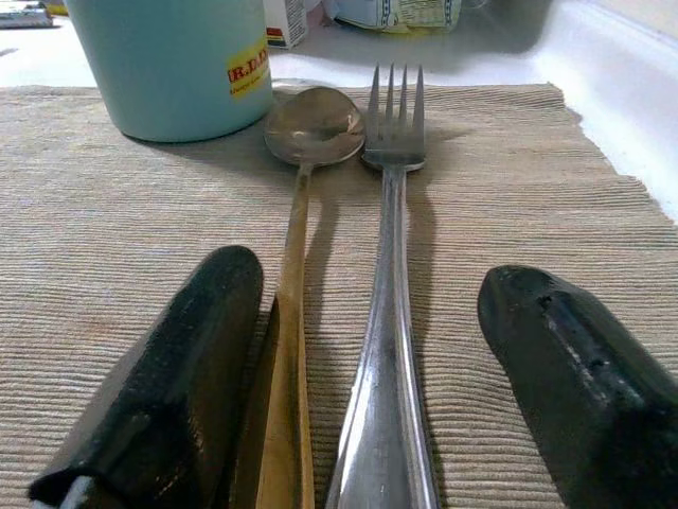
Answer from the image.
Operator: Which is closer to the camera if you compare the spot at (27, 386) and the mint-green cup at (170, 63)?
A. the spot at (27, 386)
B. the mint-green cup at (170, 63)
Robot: A
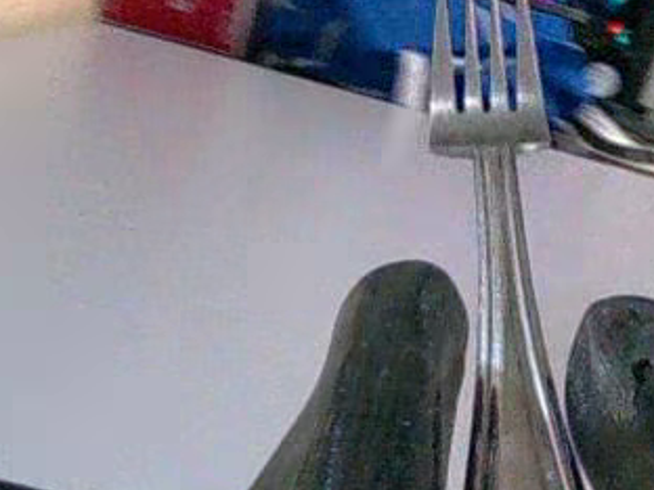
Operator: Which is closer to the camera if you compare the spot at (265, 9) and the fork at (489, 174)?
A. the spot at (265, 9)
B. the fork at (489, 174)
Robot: B
